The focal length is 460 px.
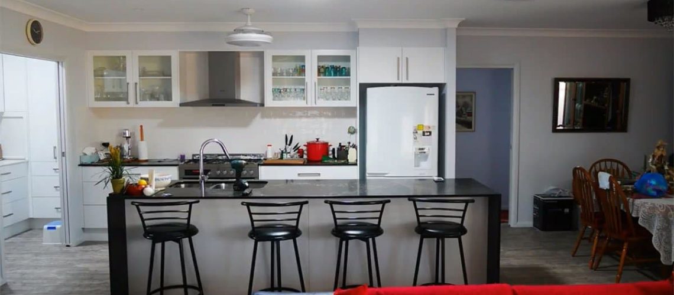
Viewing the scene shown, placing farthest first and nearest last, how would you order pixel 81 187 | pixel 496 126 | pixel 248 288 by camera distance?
1. pixel 496 126
2. pixel 81 187
3. pixel 248 288

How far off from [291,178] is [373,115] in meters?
1.12

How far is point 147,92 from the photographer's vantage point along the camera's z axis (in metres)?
5.21

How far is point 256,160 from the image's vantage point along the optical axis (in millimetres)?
5230

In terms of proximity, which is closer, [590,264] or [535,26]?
[590,264]

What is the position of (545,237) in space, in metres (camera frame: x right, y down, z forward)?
(2.34, 1.01, 5.20)

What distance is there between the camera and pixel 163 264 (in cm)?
324

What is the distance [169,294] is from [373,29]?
3184 mm

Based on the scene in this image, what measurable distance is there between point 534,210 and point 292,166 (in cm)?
297

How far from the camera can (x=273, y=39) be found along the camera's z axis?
518 cm

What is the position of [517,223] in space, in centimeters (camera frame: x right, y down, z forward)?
(221, 93, 568)

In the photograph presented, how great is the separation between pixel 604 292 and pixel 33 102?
589cm

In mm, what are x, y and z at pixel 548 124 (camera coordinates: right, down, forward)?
(2553, -275, 5605)

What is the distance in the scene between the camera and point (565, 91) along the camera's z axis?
5547 mm

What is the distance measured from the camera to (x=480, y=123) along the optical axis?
6.56m

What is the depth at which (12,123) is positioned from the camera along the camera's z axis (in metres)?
5.45

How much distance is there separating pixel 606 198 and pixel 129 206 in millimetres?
3835

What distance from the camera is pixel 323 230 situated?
3428 millimetres

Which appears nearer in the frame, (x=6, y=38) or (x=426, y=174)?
(x=6, y=38)

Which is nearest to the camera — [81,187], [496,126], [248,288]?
[248,288]

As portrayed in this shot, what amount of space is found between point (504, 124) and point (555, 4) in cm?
263

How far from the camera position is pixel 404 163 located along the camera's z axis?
191 inches

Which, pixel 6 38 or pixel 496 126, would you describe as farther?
pixel 496 126
